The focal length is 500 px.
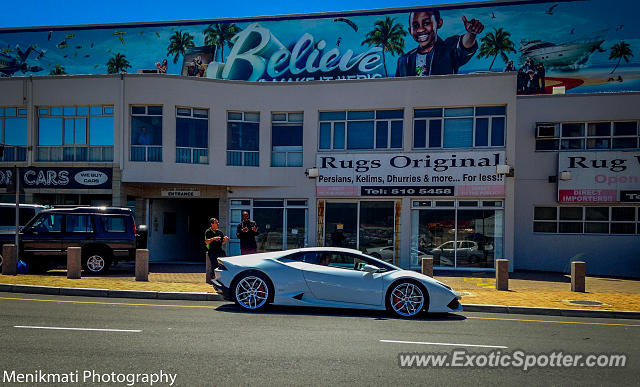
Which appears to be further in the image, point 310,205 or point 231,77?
point 231,77

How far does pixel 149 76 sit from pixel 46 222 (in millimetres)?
7147

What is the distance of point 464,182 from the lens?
17938 mm

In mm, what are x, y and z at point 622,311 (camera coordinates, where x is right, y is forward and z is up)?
(5964, 9828, -2326)

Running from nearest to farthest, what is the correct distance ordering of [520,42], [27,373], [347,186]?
1. [27,373]
2. [347,186]
3. [520,42]

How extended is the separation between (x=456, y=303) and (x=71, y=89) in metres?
16.8

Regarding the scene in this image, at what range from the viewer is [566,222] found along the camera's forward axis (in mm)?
19109

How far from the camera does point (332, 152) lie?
19109mm

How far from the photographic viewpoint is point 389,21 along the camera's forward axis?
4031 cm

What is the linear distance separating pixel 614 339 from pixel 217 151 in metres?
14.9

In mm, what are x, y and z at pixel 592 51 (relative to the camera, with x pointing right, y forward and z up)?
(21302, 38969, 11100)

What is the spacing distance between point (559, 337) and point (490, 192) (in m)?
10.7

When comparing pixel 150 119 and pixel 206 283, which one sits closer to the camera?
pixel 206 283

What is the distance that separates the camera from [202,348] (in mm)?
6230

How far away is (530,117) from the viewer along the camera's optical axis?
1950 centimetres

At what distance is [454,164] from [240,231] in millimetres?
8924

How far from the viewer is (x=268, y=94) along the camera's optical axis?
19.5 meters

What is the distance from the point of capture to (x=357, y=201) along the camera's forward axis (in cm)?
1891

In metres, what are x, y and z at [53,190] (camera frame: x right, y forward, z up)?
(-10.21, 19.09, 0.11)

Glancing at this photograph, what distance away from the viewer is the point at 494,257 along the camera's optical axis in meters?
18.1

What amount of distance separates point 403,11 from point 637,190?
2699 centimetres

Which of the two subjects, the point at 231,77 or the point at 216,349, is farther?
the point at 231,77

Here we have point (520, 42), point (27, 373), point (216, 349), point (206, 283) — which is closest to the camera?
point (27, 373)
